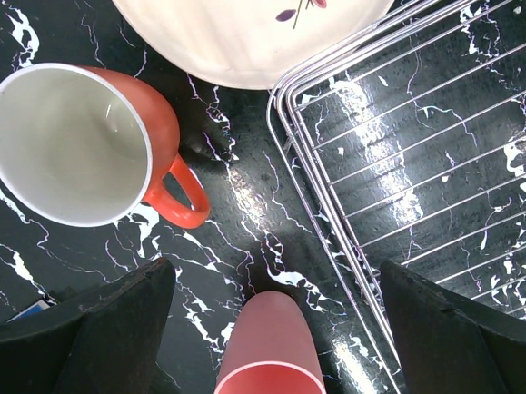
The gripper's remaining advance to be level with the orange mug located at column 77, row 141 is 110 mm.
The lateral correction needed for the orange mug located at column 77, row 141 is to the left.
